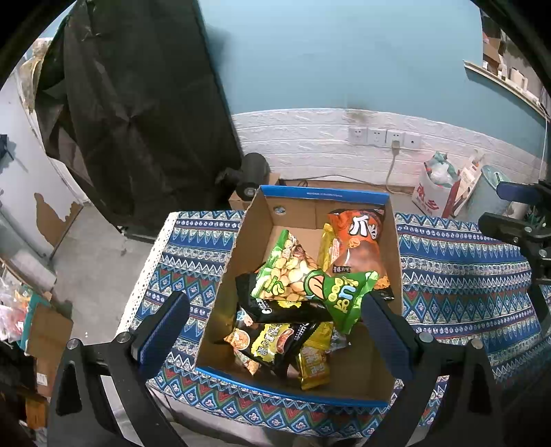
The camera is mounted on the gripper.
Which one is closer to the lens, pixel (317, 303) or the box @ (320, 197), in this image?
pixel (317, 303)

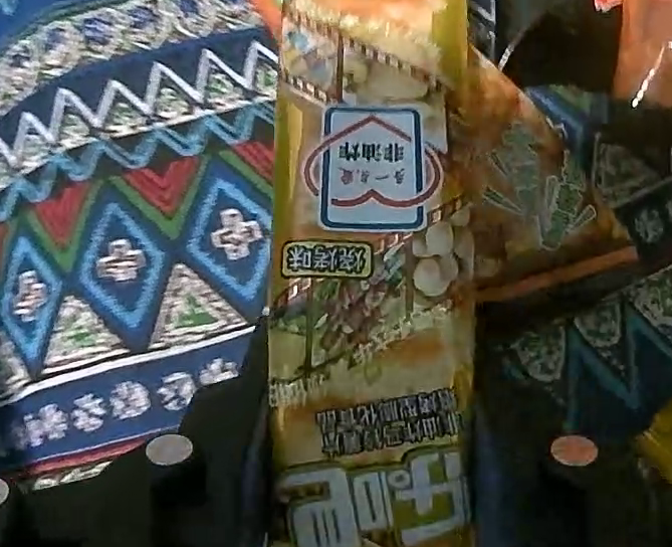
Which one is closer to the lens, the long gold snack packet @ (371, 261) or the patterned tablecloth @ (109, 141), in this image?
the long gold snack packet

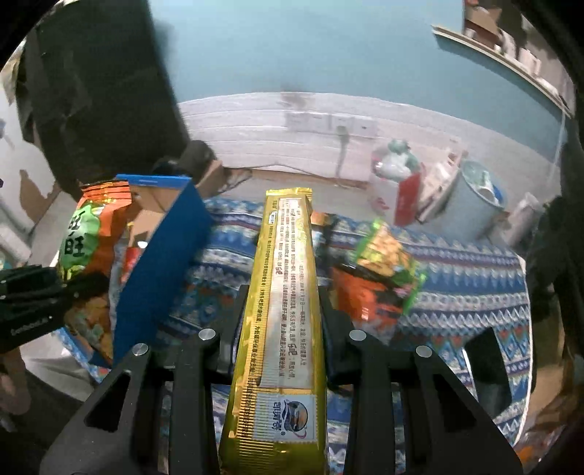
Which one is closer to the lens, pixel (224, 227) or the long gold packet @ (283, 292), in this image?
the long gold packet @ (283, 292)

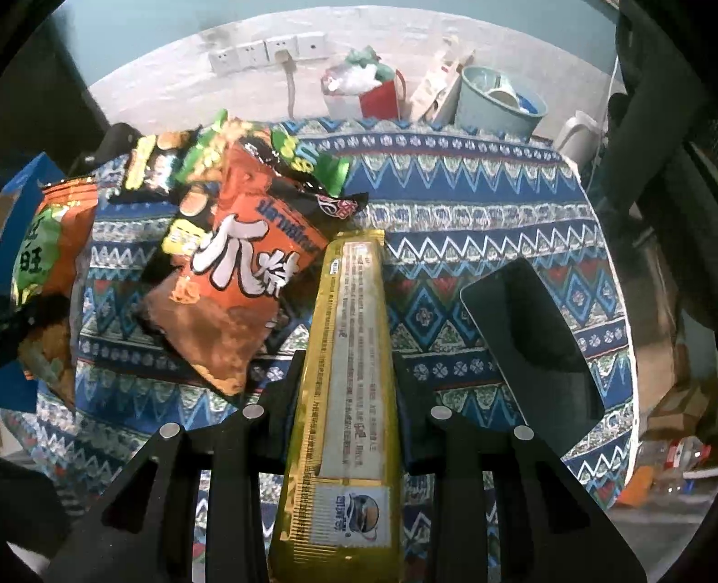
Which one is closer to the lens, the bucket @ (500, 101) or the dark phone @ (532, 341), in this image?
the dark phone

